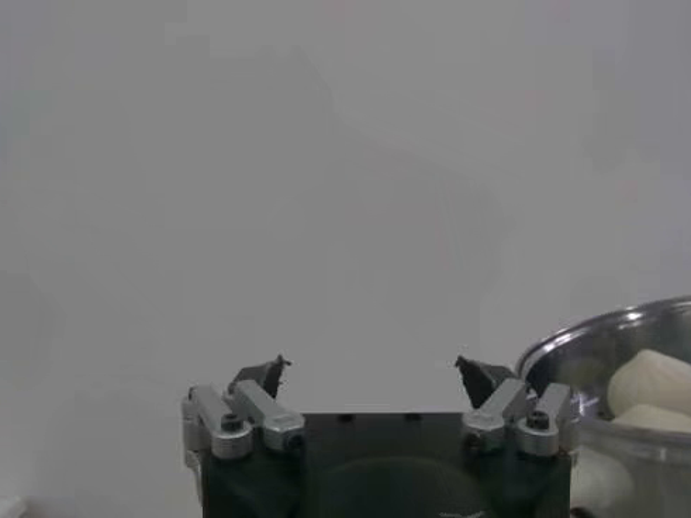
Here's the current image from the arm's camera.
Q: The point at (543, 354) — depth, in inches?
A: I'd say 16 in.
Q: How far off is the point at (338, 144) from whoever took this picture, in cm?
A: About 60 cm.
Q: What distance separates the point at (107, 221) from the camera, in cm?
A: Roughly 59 cm.
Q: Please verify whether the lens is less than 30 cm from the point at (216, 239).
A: No.
